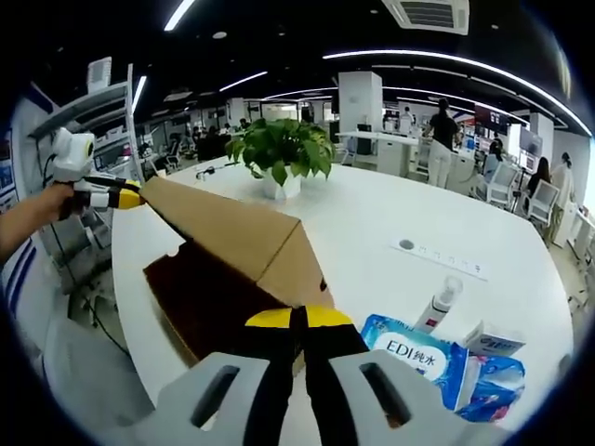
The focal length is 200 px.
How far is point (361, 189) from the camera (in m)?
0.769
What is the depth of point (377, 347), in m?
0.198
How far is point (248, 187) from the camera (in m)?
0.857
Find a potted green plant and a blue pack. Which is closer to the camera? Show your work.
Potted green plant: pixel (280, 150), depth ≈ 57.3 cm
Blue pack: pixel (439, 360), depth ≈ 15.3 cm
Compare the depths: 15.3 < 57.3
Closer: blue pack
